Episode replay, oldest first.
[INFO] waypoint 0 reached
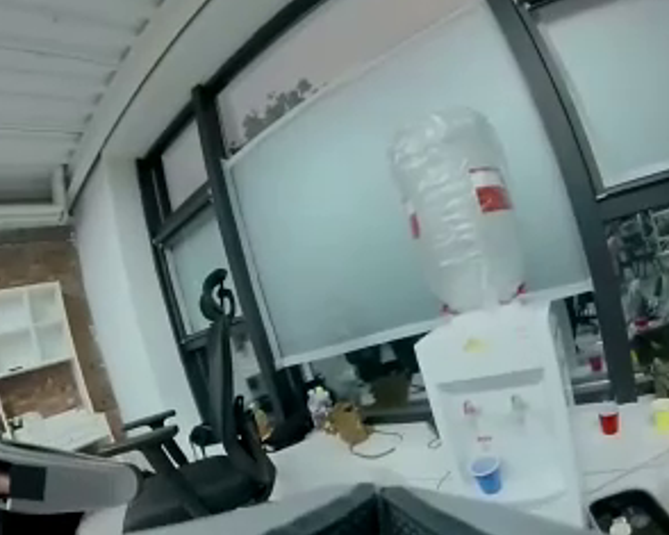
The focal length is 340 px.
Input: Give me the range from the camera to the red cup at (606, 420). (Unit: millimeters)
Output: 768 mm.
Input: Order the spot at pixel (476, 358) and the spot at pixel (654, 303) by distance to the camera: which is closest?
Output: The spot at pixel (476, 358).
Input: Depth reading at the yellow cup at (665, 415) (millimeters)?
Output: 650 mm.
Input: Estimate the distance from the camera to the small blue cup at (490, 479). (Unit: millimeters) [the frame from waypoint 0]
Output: 632 mm.
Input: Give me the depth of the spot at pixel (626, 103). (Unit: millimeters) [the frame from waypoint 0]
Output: 915 mm.
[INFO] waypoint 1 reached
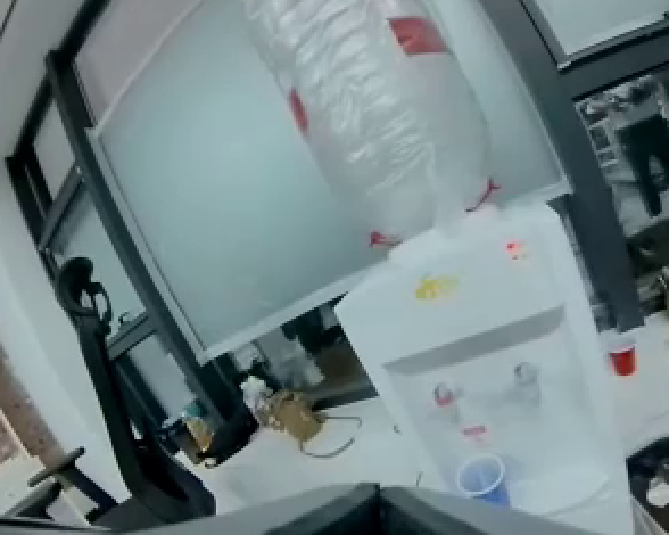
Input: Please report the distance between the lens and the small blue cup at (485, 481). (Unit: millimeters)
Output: 410 mm.
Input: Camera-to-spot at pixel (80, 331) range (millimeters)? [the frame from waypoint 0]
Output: 2861 mm.
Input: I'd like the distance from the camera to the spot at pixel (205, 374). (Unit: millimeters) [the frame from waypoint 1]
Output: 1567 mm.
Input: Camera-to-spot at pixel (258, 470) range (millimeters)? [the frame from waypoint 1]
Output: 1122 mm.
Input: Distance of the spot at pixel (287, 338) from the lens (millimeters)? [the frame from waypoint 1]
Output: 1561 mm.
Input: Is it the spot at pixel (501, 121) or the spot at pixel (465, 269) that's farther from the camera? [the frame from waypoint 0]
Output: The spot at pixel (501, 121).
